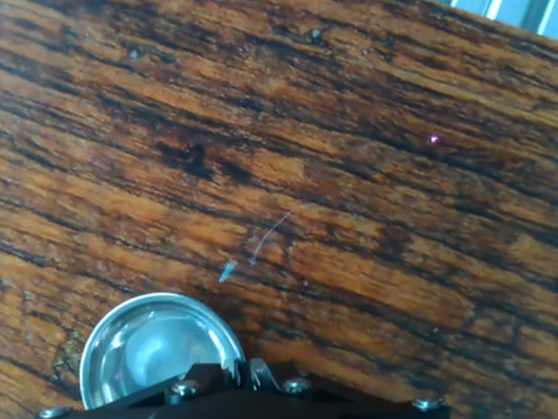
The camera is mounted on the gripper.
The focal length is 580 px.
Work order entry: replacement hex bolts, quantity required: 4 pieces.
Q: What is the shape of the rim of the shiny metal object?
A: Round
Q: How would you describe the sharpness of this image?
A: The image is somewhat soft and lacks fine detail.
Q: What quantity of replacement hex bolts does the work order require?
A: The work order requires 4 pieces.
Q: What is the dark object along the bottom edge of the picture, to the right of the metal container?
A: Part of a black gripper
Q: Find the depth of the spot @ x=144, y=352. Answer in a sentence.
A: The depth is 242 millimetres.
